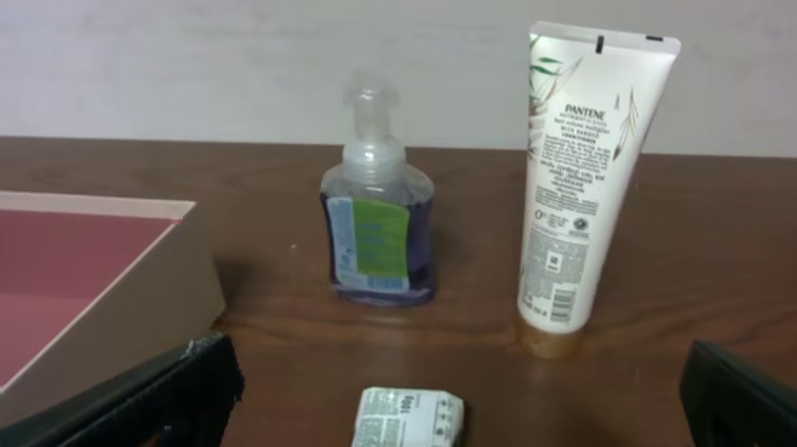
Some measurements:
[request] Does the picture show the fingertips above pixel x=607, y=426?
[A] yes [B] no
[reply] [A] yes
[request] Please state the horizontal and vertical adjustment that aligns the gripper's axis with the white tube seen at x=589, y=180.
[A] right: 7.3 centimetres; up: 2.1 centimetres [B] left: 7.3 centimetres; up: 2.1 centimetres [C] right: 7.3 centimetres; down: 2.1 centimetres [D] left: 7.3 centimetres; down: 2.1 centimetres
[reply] [C] right: 7.3 centimetres; down: 2.1 centimetres
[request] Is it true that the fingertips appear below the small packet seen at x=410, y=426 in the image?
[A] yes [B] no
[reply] [B] no
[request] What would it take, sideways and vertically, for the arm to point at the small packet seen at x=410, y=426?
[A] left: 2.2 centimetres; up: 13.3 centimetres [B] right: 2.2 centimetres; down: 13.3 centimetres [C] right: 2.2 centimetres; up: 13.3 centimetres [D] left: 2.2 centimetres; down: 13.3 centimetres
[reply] [D] left: 2.2 centimetres; down: 13.3 centimetres
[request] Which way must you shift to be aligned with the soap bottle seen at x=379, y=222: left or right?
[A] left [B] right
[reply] [A] left
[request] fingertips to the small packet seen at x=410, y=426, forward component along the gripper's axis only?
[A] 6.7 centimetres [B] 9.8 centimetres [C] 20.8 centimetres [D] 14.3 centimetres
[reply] [B] 9.8 centimetres
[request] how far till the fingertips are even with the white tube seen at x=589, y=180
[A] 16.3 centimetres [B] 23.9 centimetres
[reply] [A] 16.3 centimetres
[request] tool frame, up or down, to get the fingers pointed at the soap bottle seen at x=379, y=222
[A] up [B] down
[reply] [B] down
